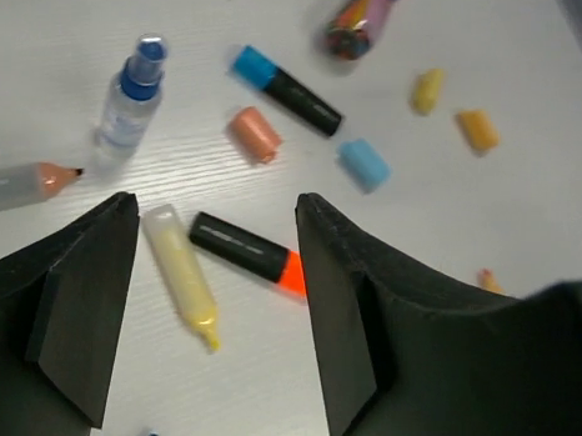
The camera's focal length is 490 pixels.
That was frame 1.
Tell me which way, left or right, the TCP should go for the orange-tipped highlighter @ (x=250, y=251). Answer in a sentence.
It's right for the orange-tipped highlighter @ (x=250, y=251).

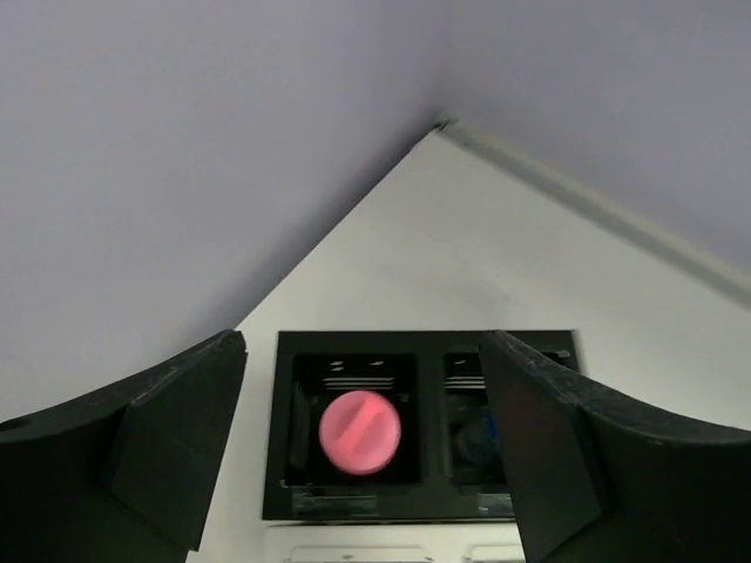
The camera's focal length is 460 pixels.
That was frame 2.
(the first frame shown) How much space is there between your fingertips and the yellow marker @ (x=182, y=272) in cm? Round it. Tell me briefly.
Around 20 cm to the yellow marker @ (x=182, y=272).

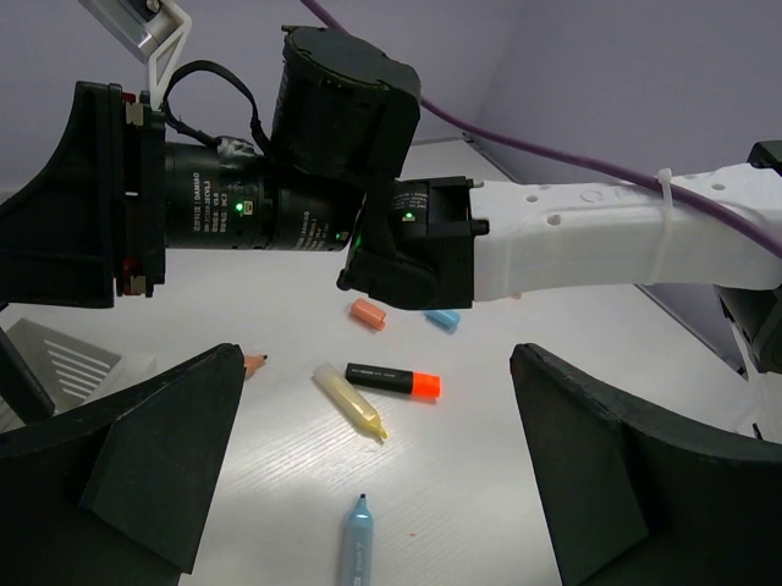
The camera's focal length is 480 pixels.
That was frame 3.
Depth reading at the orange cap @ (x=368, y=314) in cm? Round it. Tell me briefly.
57 cm from the camera.

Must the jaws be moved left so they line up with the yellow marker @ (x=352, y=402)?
yes

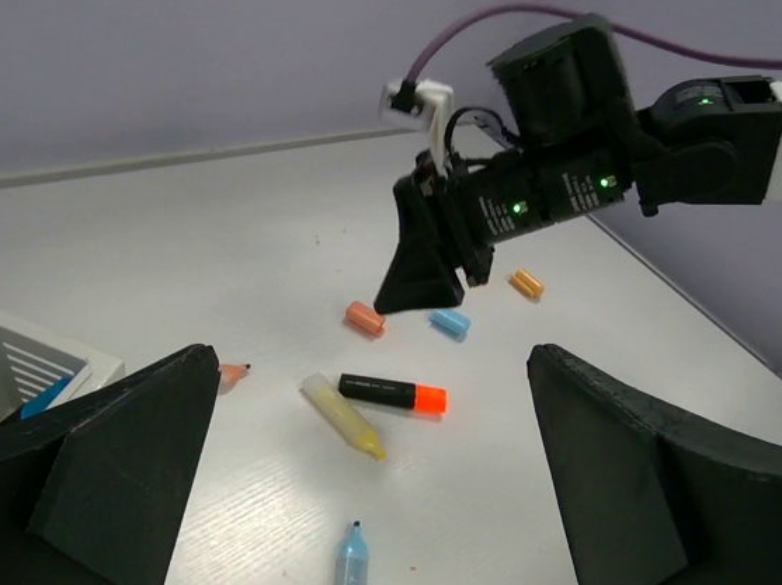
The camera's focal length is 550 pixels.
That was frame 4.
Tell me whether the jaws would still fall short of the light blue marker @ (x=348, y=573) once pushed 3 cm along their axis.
no

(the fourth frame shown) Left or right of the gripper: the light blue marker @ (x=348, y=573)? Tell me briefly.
Left.

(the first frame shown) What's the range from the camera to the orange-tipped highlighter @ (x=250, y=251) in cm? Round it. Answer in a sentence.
The depth is 35 cm.

